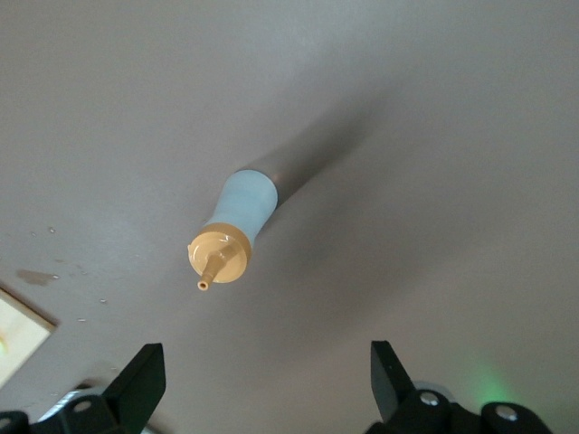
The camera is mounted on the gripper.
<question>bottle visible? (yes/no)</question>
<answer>yes</answer>
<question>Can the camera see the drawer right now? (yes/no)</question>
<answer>no</answer>
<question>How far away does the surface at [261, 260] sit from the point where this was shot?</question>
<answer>493 mm</answer>
